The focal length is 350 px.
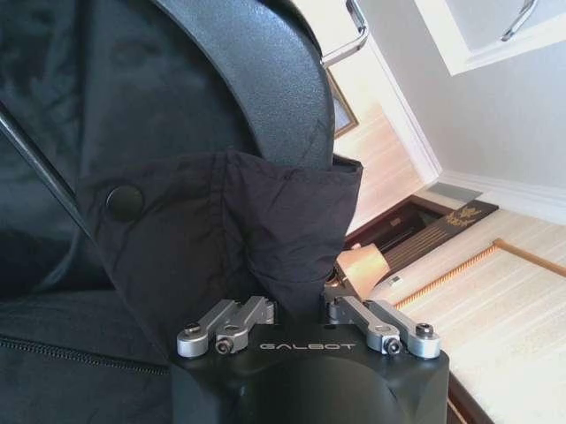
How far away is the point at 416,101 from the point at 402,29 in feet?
2.399

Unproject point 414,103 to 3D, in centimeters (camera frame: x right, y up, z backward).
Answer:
(133.5, 109.6, -340.1)

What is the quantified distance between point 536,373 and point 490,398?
0.214 m

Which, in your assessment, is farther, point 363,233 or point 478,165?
point 363,233

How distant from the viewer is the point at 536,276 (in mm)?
1835

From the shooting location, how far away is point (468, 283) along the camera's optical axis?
209.0 centimetres

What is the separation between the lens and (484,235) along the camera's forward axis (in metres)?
2.404

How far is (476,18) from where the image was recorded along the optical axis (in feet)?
7.251

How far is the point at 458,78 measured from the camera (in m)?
2.529

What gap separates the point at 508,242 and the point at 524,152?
0.666 meters

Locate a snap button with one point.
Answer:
(125, 202)

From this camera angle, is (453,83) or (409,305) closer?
(409,305)

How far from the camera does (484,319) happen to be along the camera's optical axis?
1.792 metres

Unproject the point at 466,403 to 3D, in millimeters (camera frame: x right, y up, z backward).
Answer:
(767, -774, -1402)

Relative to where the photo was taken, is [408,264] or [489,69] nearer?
[489,69]

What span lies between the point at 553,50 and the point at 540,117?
1.463ft

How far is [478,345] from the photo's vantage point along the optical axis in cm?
167.8

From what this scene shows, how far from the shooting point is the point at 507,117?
230.4 cm
